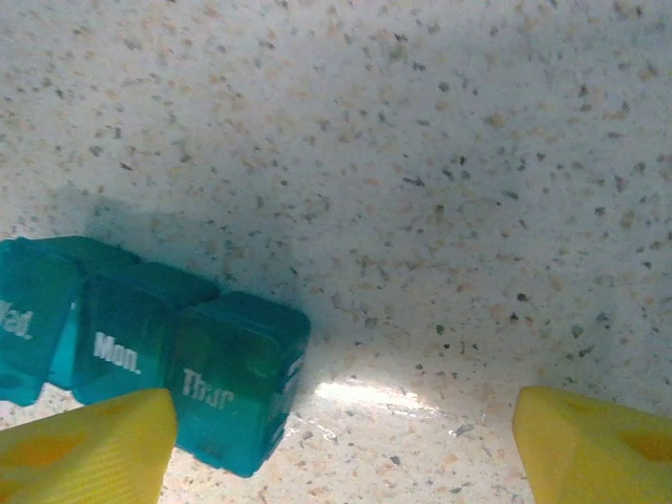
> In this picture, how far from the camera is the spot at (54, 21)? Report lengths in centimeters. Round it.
12 cm
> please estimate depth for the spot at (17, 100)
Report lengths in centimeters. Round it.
13 cm
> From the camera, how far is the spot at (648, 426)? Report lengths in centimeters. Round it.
7 cm
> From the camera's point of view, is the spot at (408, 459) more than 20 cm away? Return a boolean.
False
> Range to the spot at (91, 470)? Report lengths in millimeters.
64 mm
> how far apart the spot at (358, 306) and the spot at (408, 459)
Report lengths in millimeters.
45 mm
